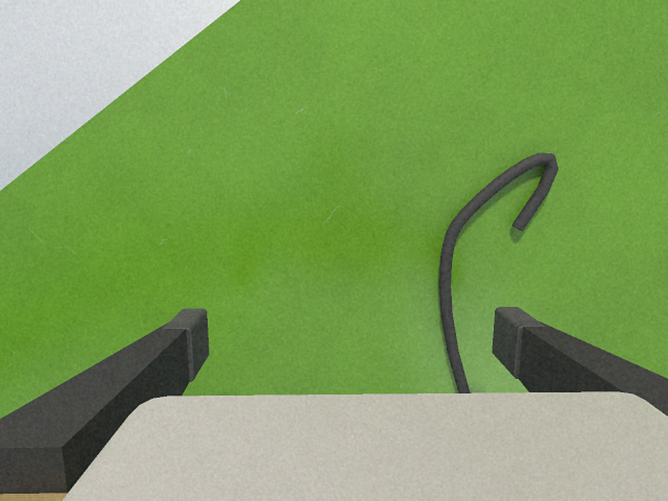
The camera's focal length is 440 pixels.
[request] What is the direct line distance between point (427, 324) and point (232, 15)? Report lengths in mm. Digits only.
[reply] 152
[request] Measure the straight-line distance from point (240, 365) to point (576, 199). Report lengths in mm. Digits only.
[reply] 165
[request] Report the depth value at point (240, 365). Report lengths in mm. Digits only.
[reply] 201
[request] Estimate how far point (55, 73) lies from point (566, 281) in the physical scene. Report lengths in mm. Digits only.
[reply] 231
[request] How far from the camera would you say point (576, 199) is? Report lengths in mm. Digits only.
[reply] 185
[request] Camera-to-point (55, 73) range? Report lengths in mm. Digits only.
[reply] 176
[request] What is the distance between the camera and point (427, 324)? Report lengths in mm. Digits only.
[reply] 196
